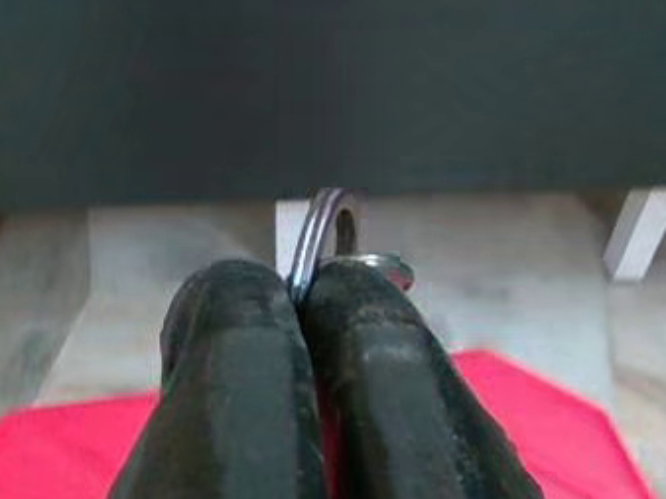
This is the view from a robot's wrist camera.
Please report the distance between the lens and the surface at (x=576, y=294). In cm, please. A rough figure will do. 96 cm.
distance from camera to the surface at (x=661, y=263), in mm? 1001 mm.
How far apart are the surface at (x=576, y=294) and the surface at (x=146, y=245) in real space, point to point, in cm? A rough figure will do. 52 cm.
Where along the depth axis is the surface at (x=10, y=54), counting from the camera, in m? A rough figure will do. 0.58 m.
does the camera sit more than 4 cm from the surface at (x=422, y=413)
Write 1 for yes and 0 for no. 1
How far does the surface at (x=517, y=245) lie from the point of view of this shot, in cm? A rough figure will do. 101 cm.
